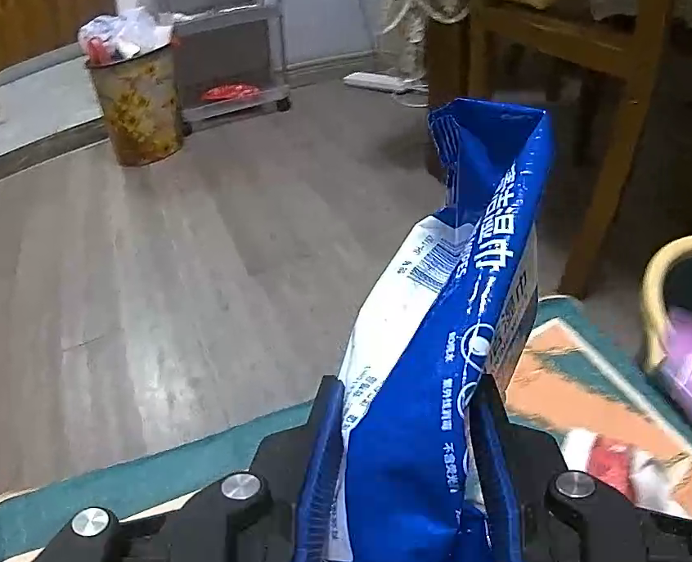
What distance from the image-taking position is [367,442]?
0.339ft

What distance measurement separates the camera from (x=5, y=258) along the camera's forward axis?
96.3 centimetres

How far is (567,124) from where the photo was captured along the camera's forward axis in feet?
4.18

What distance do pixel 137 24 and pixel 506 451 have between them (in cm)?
134.4

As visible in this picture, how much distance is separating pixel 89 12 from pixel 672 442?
3.32m

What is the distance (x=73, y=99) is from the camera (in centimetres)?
185.2

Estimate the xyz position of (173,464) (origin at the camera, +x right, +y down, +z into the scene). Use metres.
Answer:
(-0.121, 0.125, 0.319)

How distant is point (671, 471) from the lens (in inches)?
10.88

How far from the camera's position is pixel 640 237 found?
861 mm

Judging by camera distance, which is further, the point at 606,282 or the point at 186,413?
the point at 606,282

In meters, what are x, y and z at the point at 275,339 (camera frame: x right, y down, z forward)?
(-0.105, 0.086, 0.735)

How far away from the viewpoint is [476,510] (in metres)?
0.09

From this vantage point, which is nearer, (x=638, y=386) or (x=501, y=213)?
(x=501, y=213)

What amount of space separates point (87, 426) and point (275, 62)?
1.24m

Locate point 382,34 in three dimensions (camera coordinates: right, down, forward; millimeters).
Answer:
(59, -464, 871)

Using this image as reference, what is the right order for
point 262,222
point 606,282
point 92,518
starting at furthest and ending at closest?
1. point 262,222
2. point 606,282
3. point 92,518

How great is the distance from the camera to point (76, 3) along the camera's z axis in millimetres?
2392

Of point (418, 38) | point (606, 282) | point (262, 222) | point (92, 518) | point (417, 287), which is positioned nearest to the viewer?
point (92, 518)

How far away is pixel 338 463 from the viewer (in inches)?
3.86

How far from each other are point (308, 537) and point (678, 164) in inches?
54.24

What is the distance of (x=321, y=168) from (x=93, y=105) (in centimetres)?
118.7

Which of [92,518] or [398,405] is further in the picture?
[398,405]

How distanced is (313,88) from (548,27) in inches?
41.69
